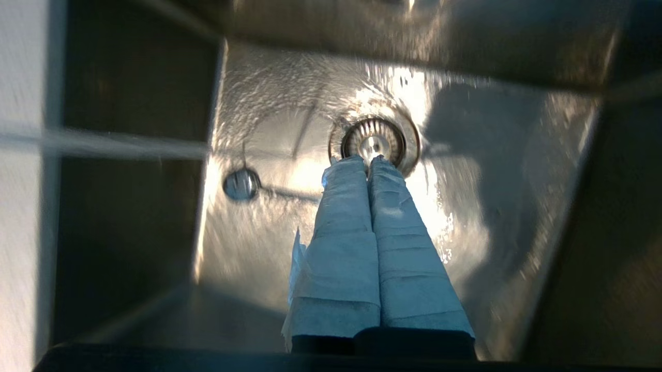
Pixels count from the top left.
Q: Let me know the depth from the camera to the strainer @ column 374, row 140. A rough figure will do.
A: The camera is 0.45 m from the strainer @ column 374, row 140.
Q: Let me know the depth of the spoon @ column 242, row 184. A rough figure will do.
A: The camera is 0.50 m from the spoon @ column 242, row 184.
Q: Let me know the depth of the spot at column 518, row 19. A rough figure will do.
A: The camera is 0.27 m from the spot at column 518, row 19.
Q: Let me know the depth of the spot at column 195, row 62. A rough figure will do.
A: The camera is 0.44 m from the spot at column 195, row 62.
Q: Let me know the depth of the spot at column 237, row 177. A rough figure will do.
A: The camera is 0.50 m from the spot at column 237, row 177.
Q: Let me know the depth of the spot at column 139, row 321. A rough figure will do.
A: The camera is 0.43 m from the spot at column 139, row 321.
